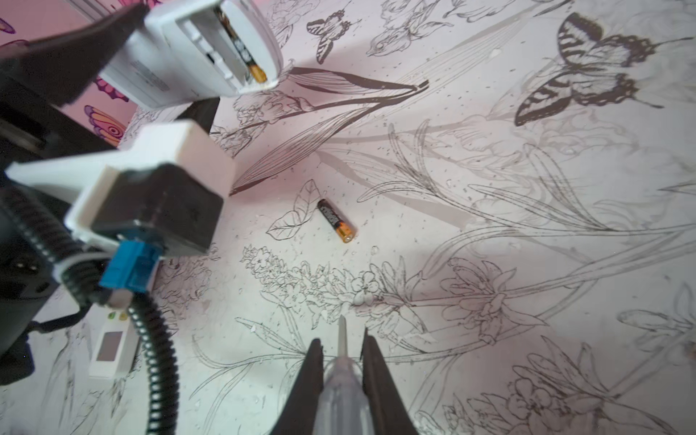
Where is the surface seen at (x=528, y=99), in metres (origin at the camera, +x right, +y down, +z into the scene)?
(0.129, -0.073, 0.169)

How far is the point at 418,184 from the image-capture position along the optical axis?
7.25 inches

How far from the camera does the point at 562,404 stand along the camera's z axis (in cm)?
11.4

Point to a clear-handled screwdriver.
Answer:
(341, 380)

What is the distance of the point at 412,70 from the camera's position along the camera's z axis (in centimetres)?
22.6

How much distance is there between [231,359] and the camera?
0.675 ft

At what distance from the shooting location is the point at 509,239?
146mm

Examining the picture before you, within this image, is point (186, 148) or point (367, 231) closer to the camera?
point (186, 148)

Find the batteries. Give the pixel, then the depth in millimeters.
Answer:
(335, 220), 201 millimeters

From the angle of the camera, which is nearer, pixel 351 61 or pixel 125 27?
pixel 125 27

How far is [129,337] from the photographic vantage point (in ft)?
0.848

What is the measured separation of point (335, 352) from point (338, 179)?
5.06 inches

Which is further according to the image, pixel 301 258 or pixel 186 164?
pixel 301 258

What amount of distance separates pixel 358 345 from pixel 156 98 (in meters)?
0.232

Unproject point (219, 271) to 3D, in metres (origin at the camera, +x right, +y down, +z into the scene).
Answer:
(-0.125, 0.057, 0.250)

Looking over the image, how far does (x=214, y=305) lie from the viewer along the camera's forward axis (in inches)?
9.30

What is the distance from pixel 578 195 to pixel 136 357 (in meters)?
0.405

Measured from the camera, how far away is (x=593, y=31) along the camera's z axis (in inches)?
6.51

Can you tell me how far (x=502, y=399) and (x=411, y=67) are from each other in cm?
23.8
